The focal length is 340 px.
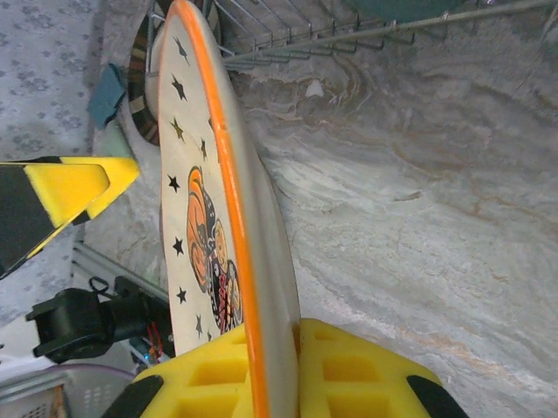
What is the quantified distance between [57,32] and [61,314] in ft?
1.80

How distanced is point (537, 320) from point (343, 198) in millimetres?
175

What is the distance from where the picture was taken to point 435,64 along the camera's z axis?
0.911 feet

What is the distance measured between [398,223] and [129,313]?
41.0 centimetres

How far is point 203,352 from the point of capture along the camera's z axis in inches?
2.87

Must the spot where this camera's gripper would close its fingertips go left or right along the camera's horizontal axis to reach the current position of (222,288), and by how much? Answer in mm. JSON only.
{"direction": "left", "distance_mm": 26}

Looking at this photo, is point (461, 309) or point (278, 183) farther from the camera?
point (278, 183)

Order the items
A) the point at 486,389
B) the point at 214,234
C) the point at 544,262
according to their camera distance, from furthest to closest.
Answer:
the point at 486,389
the point at 544,262
the point at 214,234

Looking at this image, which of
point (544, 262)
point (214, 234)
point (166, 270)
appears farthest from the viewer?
point (166, 270)

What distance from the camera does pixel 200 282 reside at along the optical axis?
0.20 m

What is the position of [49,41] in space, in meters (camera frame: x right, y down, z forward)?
(-0.442, -0.322, 0.645)

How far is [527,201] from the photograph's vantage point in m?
0.24

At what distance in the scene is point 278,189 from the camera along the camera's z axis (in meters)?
0.38

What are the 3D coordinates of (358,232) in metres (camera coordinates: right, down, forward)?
(0.074, 0.022, 0.319)

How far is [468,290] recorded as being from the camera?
10.26 inches

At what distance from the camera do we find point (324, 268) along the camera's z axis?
0.34 m

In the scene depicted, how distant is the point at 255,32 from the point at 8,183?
12.91 inches

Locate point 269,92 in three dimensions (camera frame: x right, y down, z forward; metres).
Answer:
(-0.012, -0.134, 0.391)

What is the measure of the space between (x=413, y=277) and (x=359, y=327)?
0.07 meters

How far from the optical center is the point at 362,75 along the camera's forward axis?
31.9 cm

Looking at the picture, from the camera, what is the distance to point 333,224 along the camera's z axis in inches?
13.25

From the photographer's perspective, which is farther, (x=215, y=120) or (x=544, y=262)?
(x=544, y=262)

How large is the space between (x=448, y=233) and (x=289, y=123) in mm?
196

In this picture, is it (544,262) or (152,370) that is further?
(544,262)

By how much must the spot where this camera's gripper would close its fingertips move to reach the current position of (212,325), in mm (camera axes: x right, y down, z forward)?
(-36, 24, 80)

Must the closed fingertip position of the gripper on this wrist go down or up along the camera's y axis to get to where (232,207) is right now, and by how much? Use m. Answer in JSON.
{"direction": "up", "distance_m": 0.036}

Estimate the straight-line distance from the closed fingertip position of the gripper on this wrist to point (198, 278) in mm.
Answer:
121
